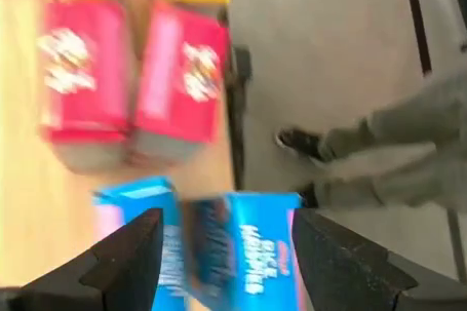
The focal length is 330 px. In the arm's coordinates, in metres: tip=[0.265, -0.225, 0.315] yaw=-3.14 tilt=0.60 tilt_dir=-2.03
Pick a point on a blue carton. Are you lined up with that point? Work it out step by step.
Blue carton: pixel (123, 200)
Going straight down, the gripper lands at: (135, 227)
Offset right in the image ≈ -0.033 m
Offset up in the image ≈ 0.011 m
Image right, in the arm's axes = (cos(yaw), sin(yaw)) = (cos(-3.14), sin(-3.14)) = (-1.000, -0.002)
Image up, in the arm's axes = (-sin(yaw), cos(yaw)) = (0.002, -1.000)
Move = offset right × image right + offset up × image up = -0.033 × (-1.000, -0.002) + 0.011 × (0.002, -1.000) = (0.033, -0.011) m
Goal = tip + move = (0.265, -0.225) + (0.033, -0.011) = (0.298, -0.236) m
Length of the move = √(0.033² + (-0.011)²) = 0.035 m
Lined up (within 0.02 m)? 0.035 ≥ 0.02, so no
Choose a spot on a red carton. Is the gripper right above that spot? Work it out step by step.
Red carton: pixel (181, 92)
Going straight down, the gripper lands at: (135, 227)
Offset right in the image ≈ -0.003 m
Offset up in the image ≈ 0.073 m
Image right, in the arm's axes = (cos(yaw), sin(yaw)) = (cos(-3.14), sin(-3.14)) = (-1.000, -0.002)
Image up, in the arm's axes = (-sin(yaw), cos(yaw)) = (0.002, -1.000)
Move = offset right × image right + offset up × image up = -0.003 × (-1.000, -0.002) + 0.073 × (0.002, -1.000) = (0.003, -0.073) m
Goal = tip + move = (0.265, -0.225) + (0.003, -0.073) = (0.268, -0.298) m
Length of the move = √(0.003² + (-0.073)²) = 0.073 m
Lined up (within 0.02 m)? 0.073 ≥ 0.02, so no
